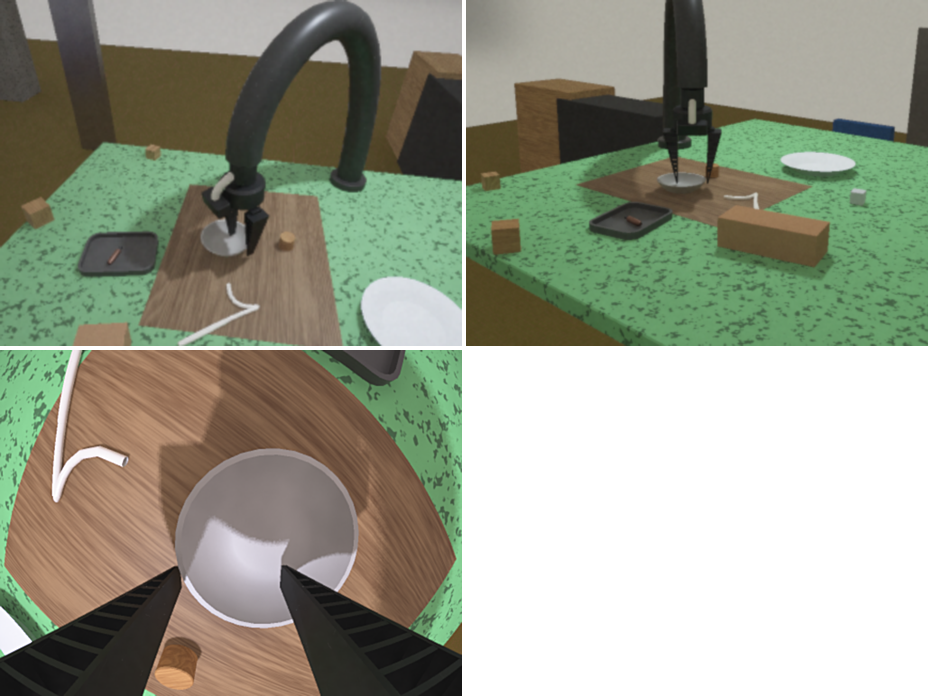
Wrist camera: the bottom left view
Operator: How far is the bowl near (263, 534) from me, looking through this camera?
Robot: About 12.3cm
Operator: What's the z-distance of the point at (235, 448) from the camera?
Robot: About 11.7cm
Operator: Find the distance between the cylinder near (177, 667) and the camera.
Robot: About 12.1cm
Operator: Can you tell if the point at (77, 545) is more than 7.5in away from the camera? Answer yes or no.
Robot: No
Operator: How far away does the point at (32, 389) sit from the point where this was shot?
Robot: About 10.2cm
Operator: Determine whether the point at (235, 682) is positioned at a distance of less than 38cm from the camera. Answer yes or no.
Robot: Yes
